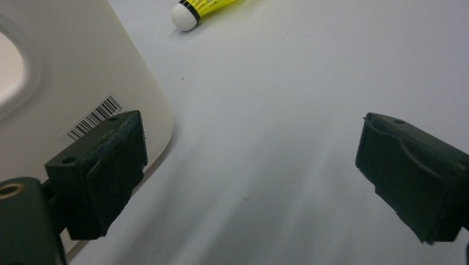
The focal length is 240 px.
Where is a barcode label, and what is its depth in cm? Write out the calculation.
Pixel: (110, 107)
Edges: (72, 140), (118, 101)
Span in the image = √((118 - 72)² + (140 - 101)²) = 60 px
Actual span ≈ 2.6 cm
Distance from the camera = focal length · actual span / span in the image = 240 · 2.6 / 60 = 10.4 cm
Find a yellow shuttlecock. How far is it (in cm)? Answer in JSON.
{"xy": [189, 19], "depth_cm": 24.6}
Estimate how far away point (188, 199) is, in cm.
13.8
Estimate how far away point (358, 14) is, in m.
0.201
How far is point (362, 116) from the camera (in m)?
0.142
